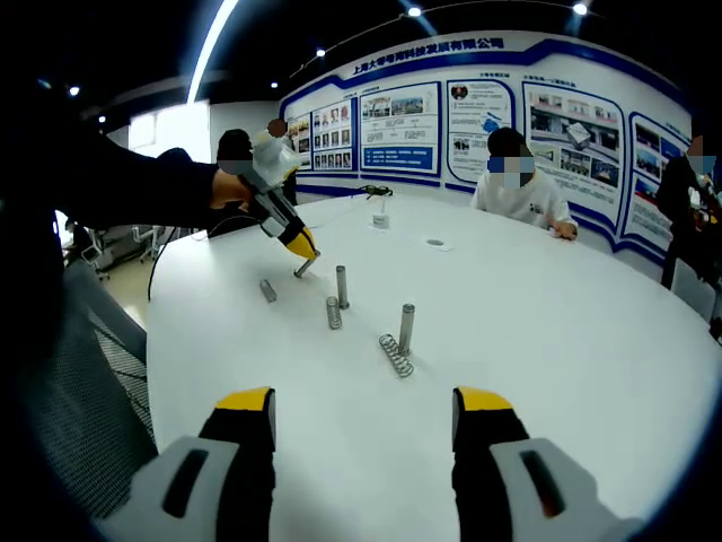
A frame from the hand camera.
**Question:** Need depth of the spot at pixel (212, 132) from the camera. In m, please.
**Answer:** It's roughly 3.203 m from the lens.

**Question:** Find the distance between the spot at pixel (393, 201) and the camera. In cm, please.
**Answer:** Depth: 105.2 cm.

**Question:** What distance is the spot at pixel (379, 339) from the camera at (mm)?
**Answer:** The depth is 256 mm.

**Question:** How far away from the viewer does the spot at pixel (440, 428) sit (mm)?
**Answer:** 158 mm from the camera.

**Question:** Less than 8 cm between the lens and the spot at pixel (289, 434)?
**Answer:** no

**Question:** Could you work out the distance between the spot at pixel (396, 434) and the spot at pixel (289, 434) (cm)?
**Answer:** roughly 8.5 cm

